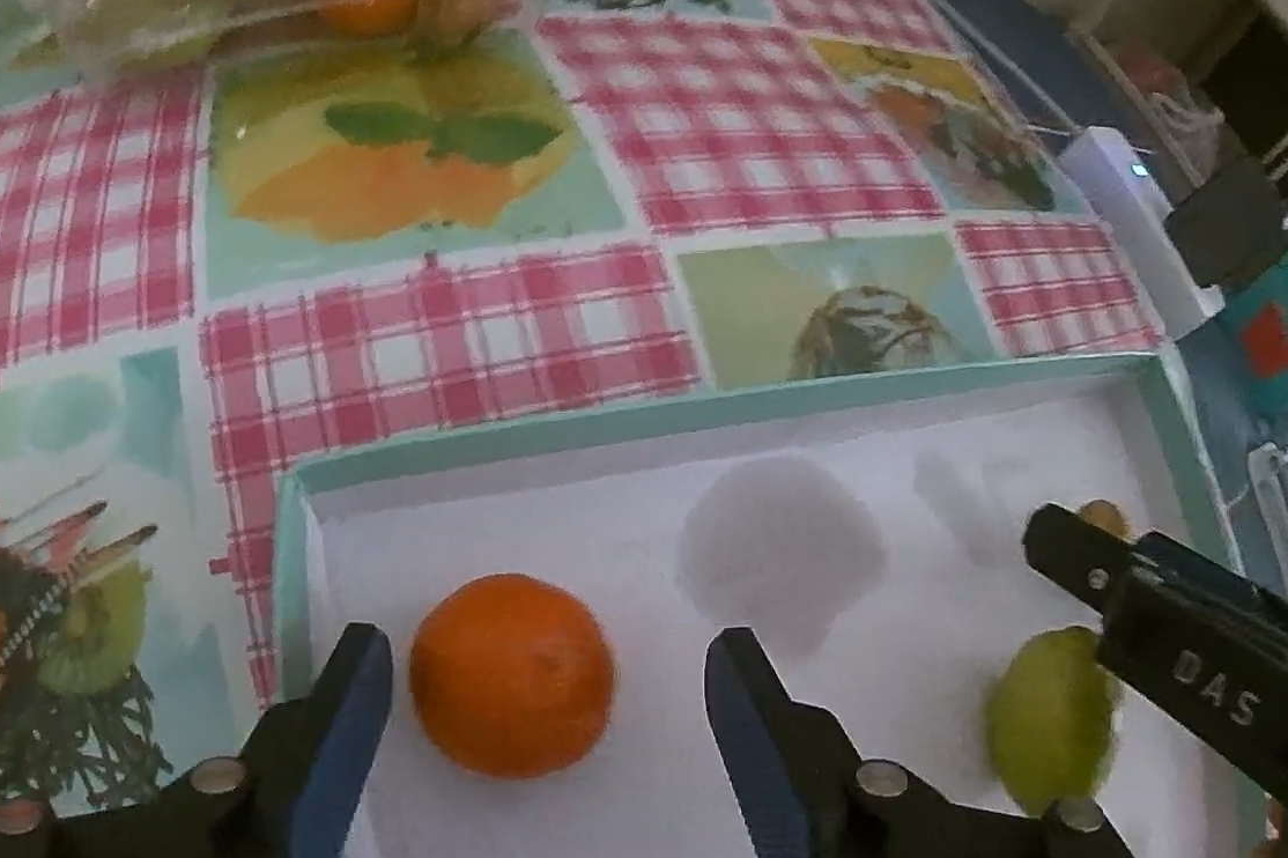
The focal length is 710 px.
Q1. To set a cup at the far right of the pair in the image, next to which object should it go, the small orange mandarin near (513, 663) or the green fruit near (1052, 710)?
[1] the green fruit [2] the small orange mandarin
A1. [1] the green fruit

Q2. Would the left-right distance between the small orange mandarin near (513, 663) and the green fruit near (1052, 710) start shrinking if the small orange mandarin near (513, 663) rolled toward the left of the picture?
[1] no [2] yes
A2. [1] no

